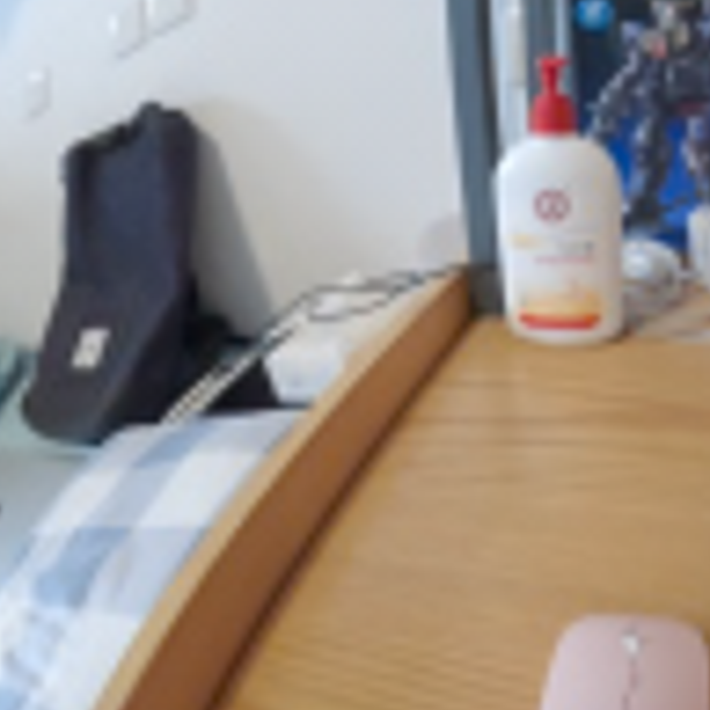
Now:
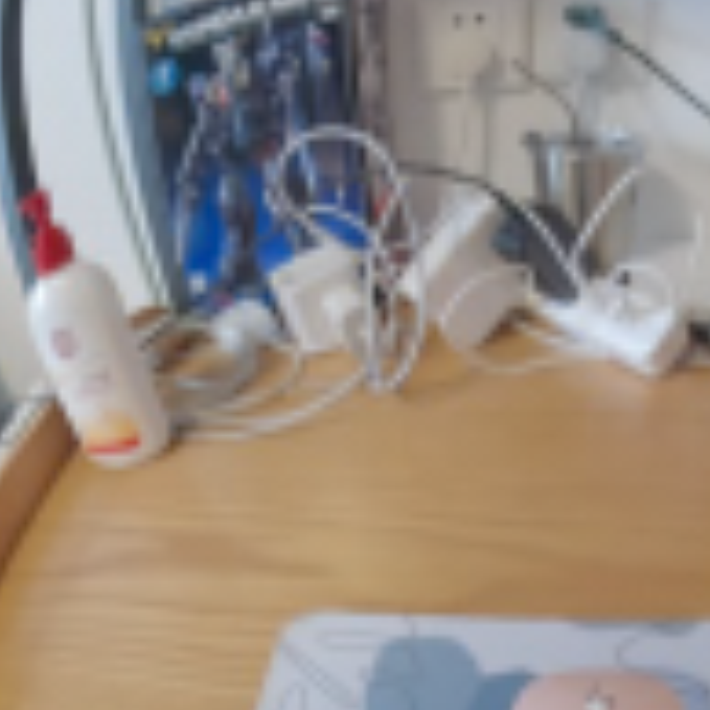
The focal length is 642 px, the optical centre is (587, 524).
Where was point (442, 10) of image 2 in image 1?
out of view
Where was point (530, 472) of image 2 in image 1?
out of view
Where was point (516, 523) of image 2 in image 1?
out of view
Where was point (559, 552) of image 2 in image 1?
out of view
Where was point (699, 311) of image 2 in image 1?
out of view
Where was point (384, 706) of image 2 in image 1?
out of view
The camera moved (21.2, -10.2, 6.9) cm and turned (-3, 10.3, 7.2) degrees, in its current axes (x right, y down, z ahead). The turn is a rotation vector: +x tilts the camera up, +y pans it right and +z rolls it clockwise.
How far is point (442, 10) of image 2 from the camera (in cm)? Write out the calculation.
Same point in image 1: out of view, so can't triangulate
Estimated depth ~ 37.5 cm
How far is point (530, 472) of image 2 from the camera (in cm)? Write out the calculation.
Same point in image 1: out of view, so can't triangulate
Estimated depth ~ 35.4 cm
